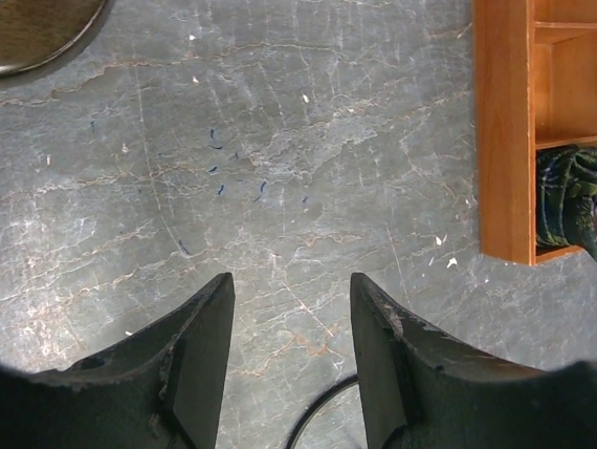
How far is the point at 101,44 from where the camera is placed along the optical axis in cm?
22.1

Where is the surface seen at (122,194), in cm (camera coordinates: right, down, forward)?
(-10.2, -1.7, 23.5)

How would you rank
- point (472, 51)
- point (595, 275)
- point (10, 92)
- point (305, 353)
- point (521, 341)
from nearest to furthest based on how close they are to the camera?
point (10, 92) → point (305, 353) → point (472, 51) → point (521, 341) → point (595, 275)

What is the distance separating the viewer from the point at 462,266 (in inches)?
13.72

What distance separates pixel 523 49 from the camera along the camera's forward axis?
0.284 m

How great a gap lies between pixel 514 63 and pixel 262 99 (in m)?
0.184

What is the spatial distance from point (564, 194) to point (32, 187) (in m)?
0.346

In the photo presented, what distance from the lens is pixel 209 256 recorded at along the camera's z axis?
0.261 metres

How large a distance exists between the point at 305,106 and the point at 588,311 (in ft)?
1.248

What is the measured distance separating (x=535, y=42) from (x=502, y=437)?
37.8cm

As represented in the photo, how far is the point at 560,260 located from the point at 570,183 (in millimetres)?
133

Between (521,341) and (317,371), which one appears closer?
(317,371)

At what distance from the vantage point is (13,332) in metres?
0.222

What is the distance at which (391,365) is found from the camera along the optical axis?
0.278ft

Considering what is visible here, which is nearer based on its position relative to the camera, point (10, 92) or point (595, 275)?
point (10, 92)

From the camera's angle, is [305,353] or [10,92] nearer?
[10,92]

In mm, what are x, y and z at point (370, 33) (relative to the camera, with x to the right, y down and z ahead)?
(50, -134, 285)

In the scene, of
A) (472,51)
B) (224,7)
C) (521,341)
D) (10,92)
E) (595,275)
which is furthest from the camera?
(595,275)

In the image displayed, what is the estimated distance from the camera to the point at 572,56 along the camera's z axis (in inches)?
13.23

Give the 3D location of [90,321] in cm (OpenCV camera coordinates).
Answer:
(-12.2, 5.7, 23.7)

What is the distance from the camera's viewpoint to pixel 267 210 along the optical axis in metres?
0.272

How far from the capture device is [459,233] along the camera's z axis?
34.2cm

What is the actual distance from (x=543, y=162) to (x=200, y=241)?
0.852ft
